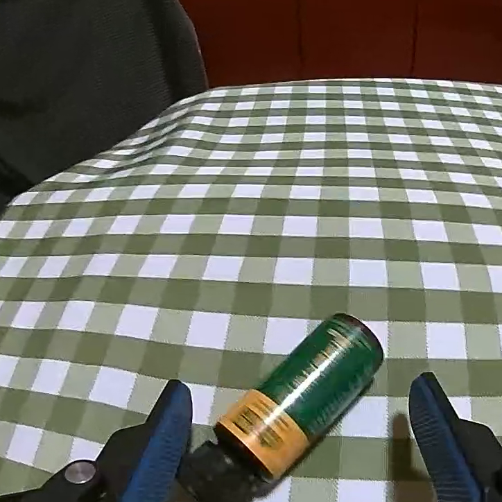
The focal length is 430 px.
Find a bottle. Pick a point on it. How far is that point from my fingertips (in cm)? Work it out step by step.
Where the fingertips would meet: pixel (303, 398), depth ≈ 12.9 cm
Bottle: pixel (299, 401), depth ≈ 11.1 cm
Ahead = object depth - fingertip depth = 11.1 - 12.9 = -1.8 cm
Right of the fingertips ≈ -0.1 cm
Down from the fingertips ≈ -0.4 cm
Distance = √(ahead² + right² + down²) = √((-1.8)² + (-0.1)² + (-0.4)²) = 1.8 cm
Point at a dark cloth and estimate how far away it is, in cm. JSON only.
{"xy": [29, 63], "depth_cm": 89.4}
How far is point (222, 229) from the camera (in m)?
0.187
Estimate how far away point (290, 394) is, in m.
0.112
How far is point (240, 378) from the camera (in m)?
0.140
